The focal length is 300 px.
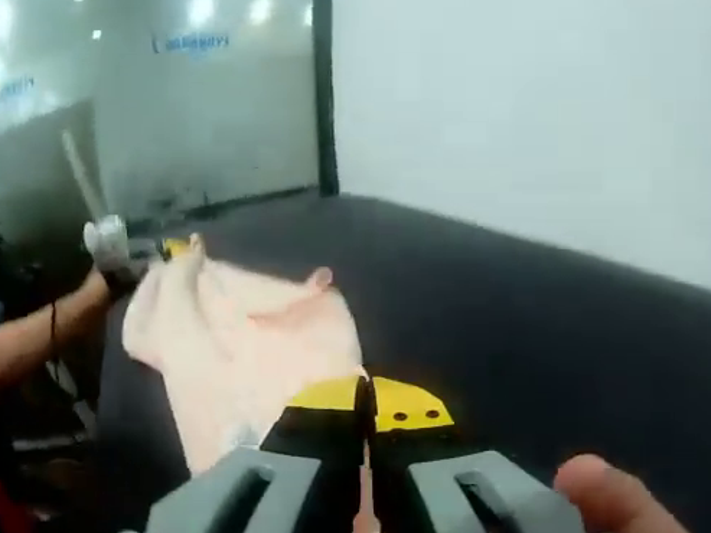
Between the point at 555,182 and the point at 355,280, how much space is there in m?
0.390

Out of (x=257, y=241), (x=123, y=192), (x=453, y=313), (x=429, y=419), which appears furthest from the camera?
(x=123, y=192)

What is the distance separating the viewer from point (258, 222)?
734mm

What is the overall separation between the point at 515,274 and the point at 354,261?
0.244 meters

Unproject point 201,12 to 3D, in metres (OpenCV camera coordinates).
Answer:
(-0.496, -0.757, 0.595)

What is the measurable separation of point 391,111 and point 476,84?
275 mm

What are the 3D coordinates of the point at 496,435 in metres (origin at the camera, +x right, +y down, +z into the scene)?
(0.095, 0.120, 0.171)

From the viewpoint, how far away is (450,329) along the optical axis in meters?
0.298

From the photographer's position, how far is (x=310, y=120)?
94.6cm

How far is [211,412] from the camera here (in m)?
0.199

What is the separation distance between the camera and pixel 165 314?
0.305 metres

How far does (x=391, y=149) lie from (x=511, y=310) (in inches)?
23.30

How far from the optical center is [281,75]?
2.724ft

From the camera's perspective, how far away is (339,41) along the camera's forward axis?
789 millimetres

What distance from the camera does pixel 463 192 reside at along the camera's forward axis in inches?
24.60

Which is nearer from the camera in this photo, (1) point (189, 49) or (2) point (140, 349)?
(2) point (140, 349)

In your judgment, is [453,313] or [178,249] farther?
[178,249]

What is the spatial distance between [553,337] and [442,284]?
0.166 meters

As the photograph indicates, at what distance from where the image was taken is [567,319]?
0.278 m

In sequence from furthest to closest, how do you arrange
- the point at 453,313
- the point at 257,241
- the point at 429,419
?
the point at 257,241 → the point at 453,313 → the point at 429,419

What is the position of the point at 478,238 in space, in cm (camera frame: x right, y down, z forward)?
(23.0, -5.0, 53.9)

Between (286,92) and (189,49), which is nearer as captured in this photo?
(189,49)

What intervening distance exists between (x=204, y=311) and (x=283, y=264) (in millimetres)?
171
